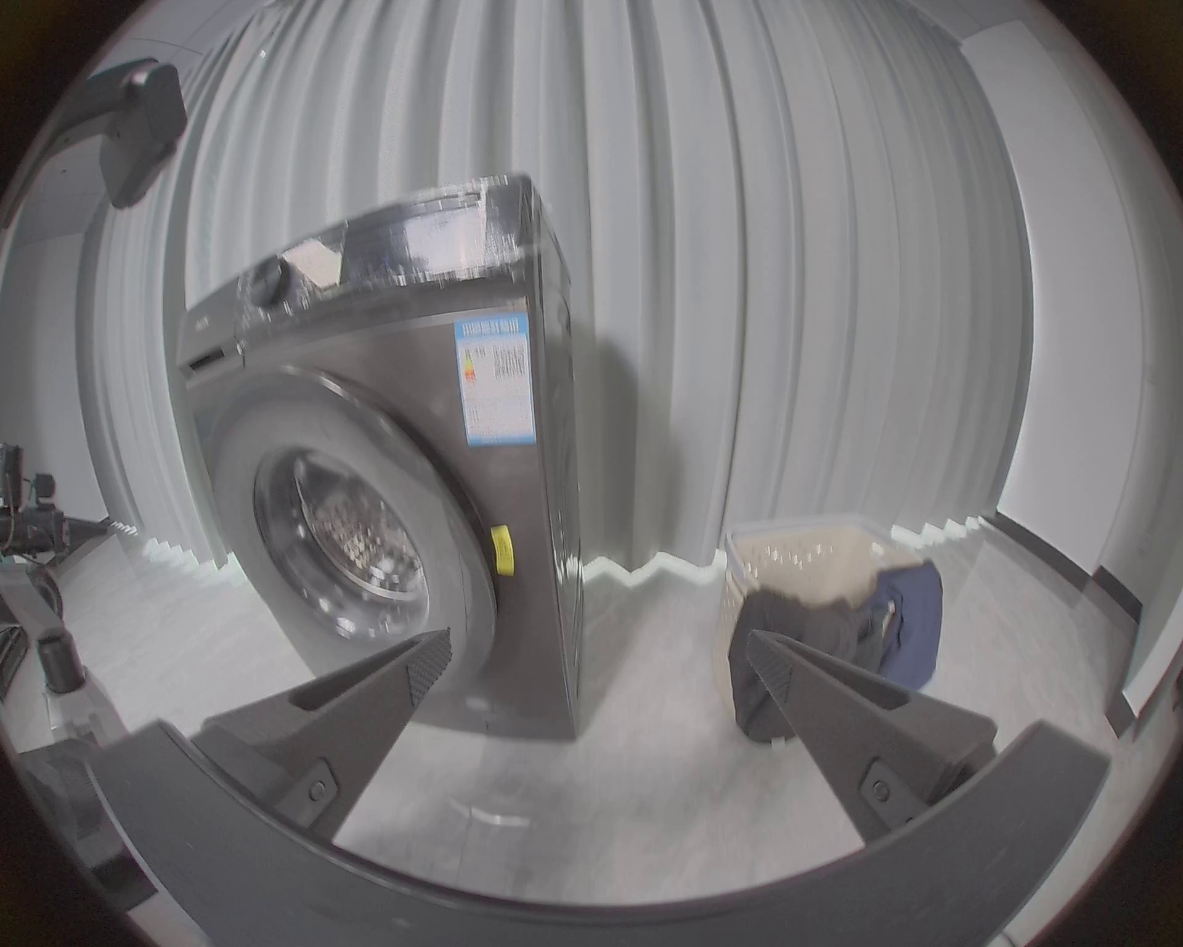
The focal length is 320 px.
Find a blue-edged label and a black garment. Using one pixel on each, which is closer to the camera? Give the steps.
Blue-edged label: at (490, 343), depth ≈ 25.8 cm
Black garment: at (840, 629), depth ≈ 35.7 cm
Compare the depths: 25.8 < 35.7
Answer: blue-edged label
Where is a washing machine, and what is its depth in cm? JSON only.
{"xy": [379, 386], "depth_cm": 27.1}
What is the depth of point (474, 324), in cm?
25.1
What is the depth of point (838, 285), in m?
0.677
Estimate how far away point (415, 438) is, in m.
0.291
